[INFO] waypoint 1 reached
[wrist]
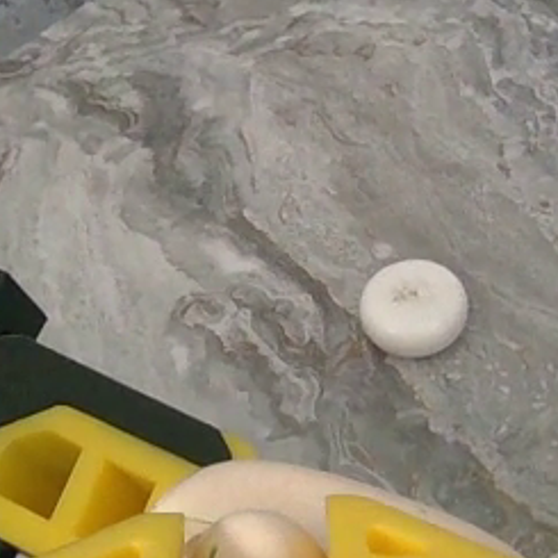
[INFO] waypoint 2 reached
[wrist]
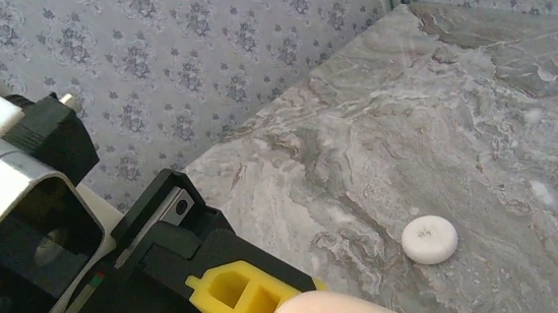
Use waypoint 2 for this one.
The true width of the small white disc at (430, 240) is 4.8 cm.
